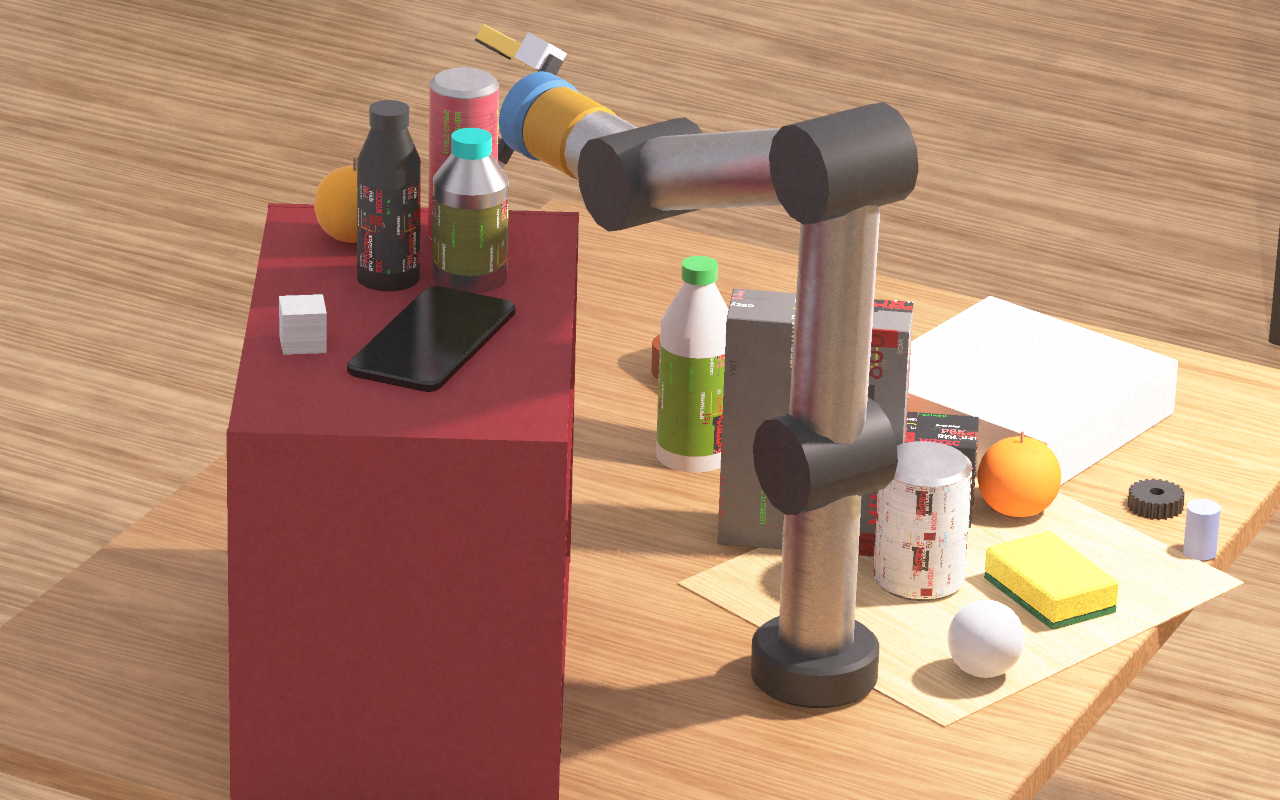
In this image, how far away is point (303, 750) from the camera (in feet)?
12.164

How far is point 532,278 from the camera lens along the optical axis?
3832mm

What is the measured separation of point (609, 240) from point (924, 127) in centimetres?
198.9

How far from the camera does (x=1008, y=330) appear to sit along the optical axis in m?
4.362

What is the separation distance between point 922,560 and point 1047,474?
17.7cm

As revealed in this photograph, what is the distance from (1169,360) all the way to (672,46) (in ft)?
8.333

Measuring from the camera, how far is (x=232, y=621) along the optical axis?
365.9 centimetres

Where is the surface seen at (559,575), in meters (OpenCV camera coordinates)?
(-0.058, 0.127, 3.639)

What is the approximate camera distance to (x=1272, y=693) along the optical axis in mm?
5272

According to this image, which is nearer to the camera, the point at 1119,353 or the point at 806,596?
the point at 806,596

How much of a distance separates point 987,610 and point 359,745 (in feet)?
1.711

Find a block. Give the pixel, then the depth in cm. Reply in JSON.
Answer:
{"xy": [302, 324], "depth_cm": 369.5}

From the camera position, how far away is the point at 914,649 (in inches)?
155.96

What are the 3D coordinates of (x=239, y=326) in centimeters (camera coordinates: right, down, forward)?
(-47.6, -8.7, 598.3)

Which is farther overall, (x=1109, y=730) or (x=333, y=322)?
(x=1109, y=730)

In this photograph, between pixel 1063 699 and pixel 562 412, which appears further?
pixel 1063 699

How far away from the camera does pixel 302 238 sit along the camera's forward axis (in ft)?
12.743

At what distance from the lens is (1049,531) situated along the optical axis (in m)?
4.082
